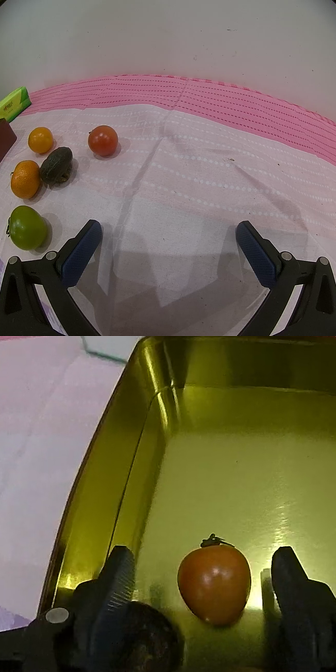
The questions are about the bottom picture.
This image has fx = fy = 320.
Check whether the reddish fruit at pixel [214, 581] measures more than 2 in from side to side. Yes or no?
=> No.
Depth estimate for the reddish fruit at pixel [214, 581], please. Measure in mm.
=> 120 mm.
